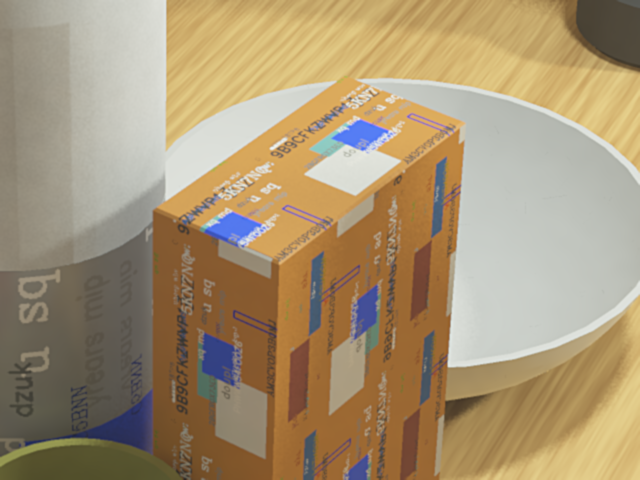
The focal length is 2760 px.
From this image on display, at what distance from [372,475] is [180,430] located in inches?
2.74

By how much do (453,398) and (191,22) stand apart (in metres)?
0.311

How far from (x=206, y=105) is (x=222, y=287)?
40.6 centimetres

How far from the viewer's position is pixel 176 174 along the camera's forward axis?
3.348 feet

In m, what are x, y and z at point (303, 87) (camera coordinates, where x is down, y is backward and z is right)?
(-0.059, -1.063, -0.006)

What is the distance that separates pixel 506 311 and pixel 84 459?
0.870ft

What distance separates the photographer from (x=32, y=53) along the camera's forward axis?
73.0 cm

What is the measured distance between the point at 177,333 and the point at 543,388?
0.257 meters

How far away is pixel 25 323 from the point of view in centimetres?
77.8

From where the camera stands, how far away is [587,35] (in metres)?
1.189

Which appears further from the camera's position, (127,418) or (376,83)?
(376,83)

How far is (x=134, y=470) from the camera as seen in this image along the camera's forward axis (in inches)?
31.25

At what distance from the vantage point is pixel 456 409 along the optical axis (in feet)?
3.205

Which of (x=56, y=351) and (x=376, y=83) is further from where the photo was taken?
(x=376, y=83)

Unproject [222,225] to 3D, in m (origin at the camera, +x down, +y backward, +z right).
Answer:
(-0.004, -0.740, -0.026)

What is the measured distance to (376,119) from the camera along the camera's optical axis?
0.788 m

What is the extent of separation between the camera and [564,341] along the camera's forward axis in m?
0.930

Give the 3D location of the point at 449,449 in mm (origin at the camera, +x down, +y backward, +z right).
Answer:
(73, -958, 45)

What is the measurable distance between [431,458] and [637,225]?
18.9 cm

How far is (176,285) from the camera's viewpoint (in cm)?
75.4

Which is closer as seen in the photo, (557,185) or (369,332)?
(369,332)
